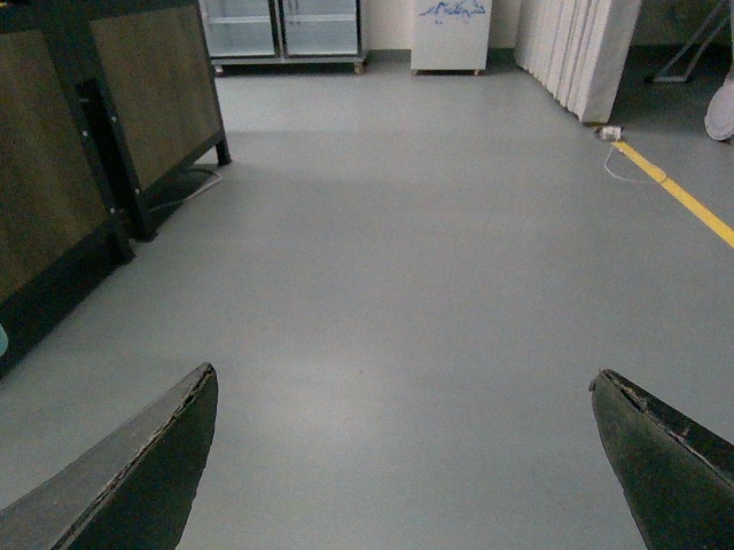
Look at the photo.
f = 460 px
Are the camera and the dark wooden-panelled cabinet @ 93,150 separated by more than 300 centimetres?
A: No
B: Yes

A

What's the camera-distance offset of the spot at 33,70 beyond the spot at 699,507?
A: 89.3 centimetres
B: 42.8 centimetres

A

How do the spot at 700,427 and the spot at 7,219 compare, which is closer to the camera?
A: the spot at 700,427
B: the spot at 7,219

A

